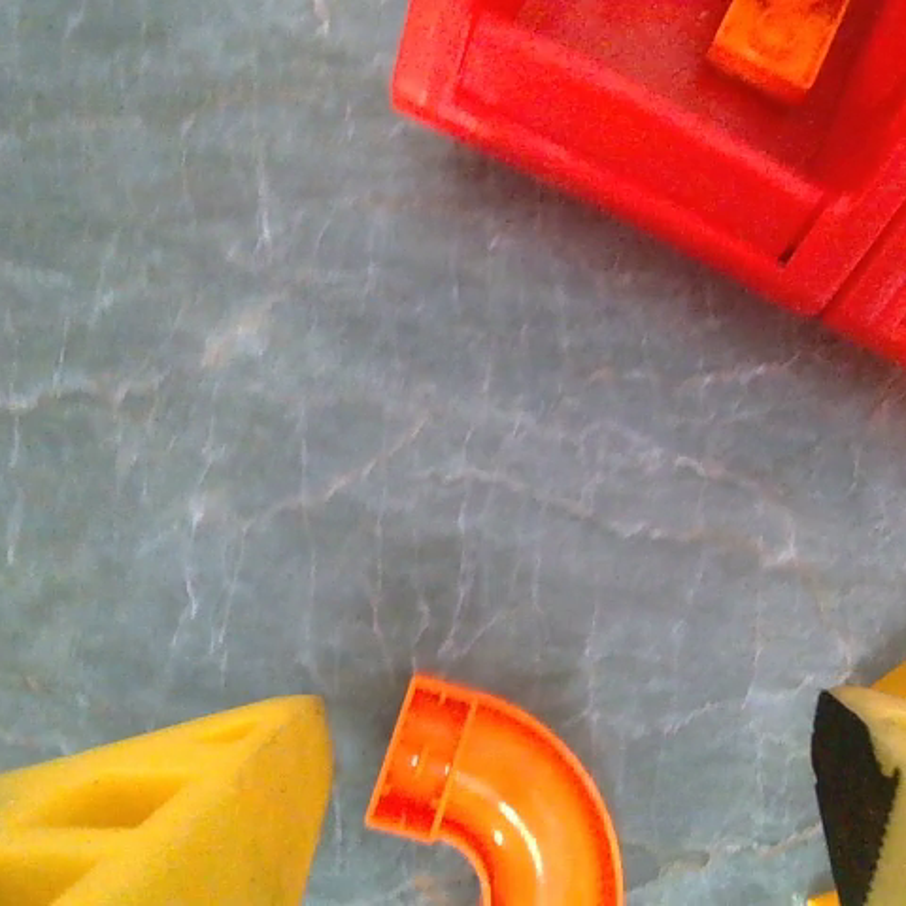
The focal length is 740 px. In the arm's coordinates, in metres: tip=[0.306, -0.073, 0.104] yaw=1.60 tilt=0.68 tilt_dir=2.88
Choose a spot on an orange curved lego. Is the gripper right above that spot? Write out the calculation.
Orange curved lego: pixel (480, 782)
Going straight down, the gripper lands at: (483, 667)
Error right in the image ≈ -0.003 m
Error up in the image ≈ -0.024 m
Image right, in the arm's axes = (cos(yaw), sin(yaw)) = (cos(1.60), sin(1.60)) = (-0.029, 1.000)
Image up, in the arm's axes = (-sin(yaw), cos(yaw)) = (-1.000, -0.029)
Move = error right * image right + error up * image up = -0.003 * (-0.029, 1.000) + (-0.024) * (-1.000, -0.029) = (0.024, -0.002) m
Goal = tip + move = (0.306, -0.073) + (0.024, -0.002) = (0.330, -0.075) m
Distance to move = sqrt(0.024^2 + (-0.002)^2) = 0.024 m
Lined up (within 0.02 m)? 0.024 >= 0.02, so no
